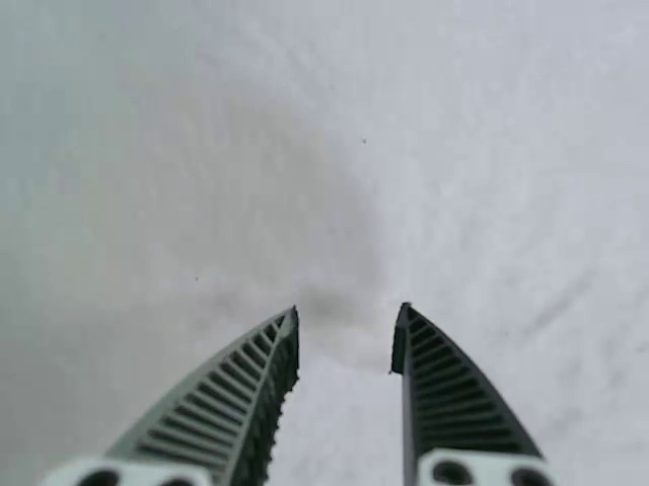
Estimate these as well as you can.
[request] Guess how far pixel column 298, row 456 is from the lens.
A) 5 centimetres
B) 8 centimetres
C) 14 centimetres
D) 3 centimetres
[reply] C
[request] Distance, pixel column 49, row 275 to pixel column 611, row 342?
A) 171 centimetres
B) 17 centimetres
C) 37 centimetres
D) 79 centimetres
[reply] B
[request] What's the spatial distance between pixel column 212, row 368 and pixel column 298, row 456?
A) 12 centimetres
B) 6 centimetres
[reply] B
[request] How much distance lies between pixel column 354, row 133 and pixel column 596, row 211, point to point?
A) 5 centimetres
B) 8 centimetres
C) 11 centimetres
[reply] B
